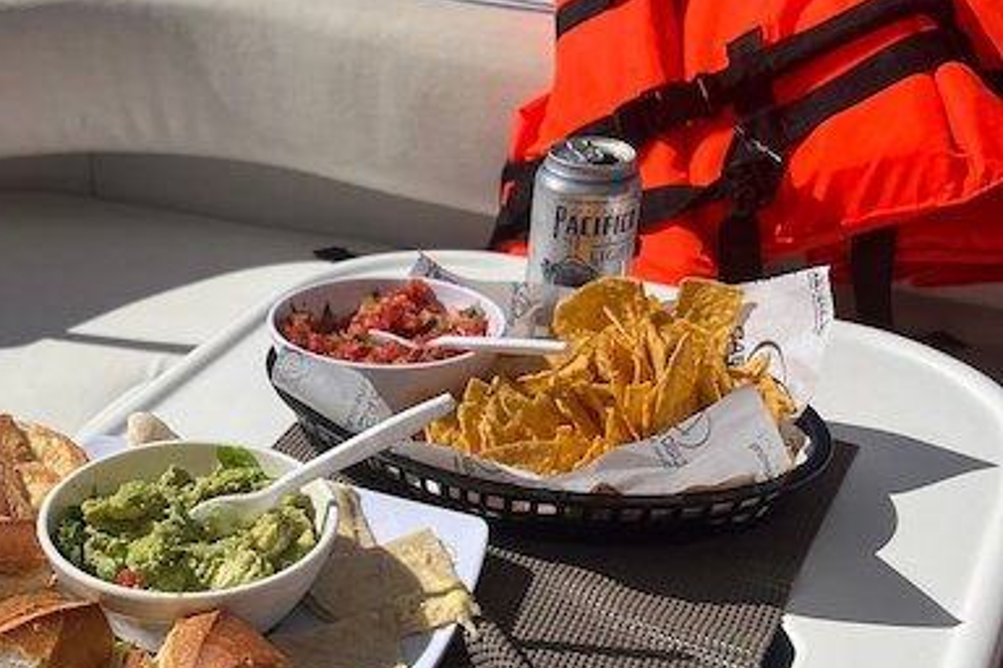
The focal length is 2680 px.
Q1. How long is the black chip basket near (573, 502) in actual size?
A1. End to end, the black chip basket near (573, 502) spans about 0.24 metres.

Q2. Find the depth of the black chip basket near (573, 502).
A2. From the lens, the black chip basket near (573, 502) is about 1.31 metres away.

